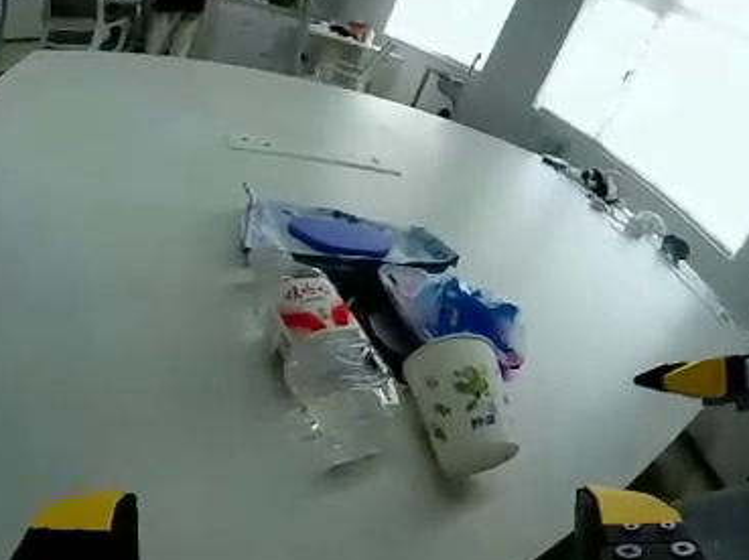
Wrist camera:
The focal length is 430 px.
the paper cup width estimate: 6cm
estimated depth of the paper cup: 27cm
